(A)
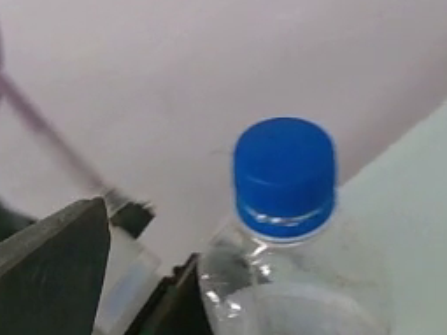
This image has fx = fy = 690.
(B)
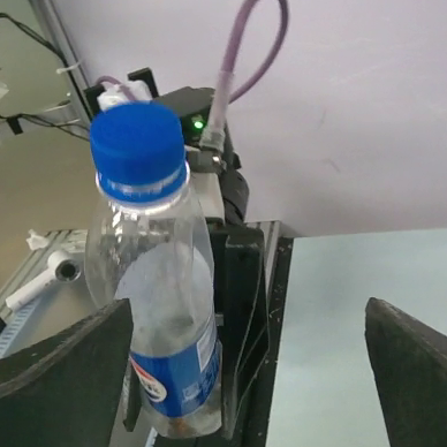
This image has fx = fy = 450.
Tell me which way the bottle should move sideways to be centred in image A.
left
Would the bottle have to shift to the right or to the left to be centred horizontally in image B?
right
